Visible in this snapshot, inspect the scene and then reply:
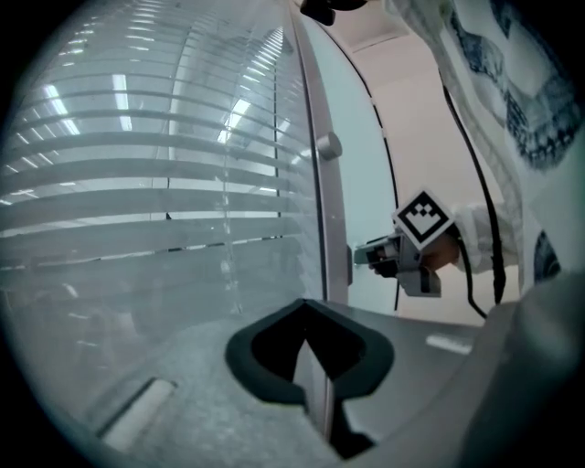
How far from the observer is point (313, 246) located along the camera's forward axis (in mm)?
149

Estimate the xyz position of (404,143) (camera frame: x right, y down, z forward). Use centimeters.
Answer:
(66.1, -54.6, 63.1)

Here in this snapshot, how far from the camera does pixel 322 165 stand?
15.9 centimetres

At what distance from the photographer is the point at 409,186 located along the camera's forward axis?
2.202 feet

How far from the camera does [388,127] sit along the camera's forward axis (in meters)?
0.684

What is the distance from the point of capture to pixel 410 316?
2.601 ft

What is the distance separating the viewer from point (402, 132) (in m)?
0.618

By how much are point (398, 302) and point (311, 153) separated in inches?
44.74

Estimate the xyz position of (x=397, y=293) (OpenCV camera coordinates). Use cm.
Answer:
(69.0, 43.2, 77.9)

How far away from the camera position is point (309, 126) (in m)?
0.158

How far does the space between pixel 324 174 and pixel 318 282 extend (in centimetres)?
12.9

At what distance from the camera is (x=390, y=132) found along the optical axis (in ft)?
2.226

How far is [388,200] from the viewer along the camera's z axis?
31.25 inches

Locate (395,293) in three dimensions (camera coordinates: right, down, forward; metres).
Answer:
(0.670, 0.427, 0.776)

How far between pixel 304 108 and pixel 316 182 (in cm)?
11.8

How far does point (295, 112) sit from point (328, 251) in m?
0.183
